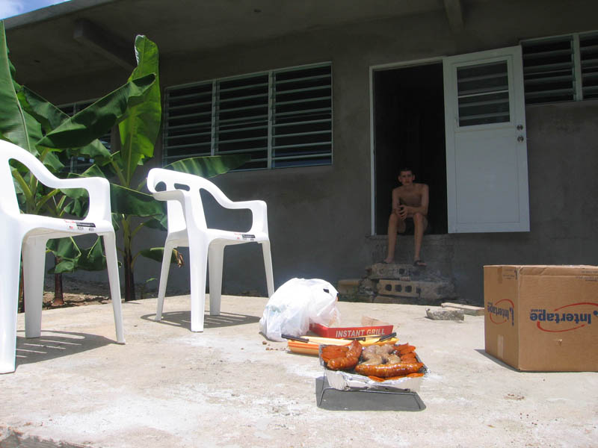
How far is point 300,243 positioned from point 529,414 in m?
4.35

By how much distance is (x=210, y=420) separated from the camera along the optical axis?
1.44 metres

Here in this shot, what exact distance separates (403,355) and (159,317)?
1926 mm

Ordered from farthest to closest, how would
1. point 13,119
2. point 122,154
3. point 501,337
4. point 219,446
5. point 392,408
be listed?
point 122,154
point 13,119
point 501,337
point 392,408
point 219,446

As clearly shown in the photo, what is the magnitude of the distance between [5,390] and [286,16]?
4822mm

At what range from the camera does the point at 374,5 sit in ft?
17.2

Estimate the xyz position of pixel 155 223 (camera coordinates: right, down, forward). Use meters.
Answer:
(-1.43, 0.00, 4.89)

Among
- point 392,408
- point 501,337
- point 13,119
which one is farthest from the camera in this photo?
point 13,119

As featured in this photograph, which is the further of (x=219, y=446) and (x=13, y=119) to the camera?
(x=13, y=119)

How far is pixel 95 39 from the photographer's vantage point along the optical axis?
566 centimetres

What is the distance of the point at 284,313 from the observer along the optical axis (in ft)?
8.60

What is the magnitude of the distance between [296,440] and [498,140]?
4517mm

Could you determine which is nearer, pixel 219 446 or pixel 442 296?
pixel 219 446

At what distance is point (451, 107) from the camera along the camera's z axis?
5.28 metres

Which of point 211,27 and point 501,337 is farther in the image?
point 211,27

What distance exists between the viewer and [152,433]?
134 cm

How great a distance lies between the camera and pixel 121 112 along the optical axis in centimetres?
351

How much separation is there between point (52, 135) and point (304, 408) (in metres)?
2.72

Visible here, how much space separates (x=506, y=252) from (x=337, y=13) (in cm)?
314

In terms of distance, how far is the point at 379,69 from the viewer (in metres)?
5.67

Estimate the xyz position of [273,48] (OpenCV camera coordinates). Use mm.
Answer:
(-308, -2166, 6043)

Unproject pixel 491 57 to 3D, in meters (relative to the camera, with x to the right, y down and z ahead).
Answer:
(2.01, -1.74, 5.12)

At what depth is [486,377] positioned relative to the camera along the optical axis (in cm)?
195
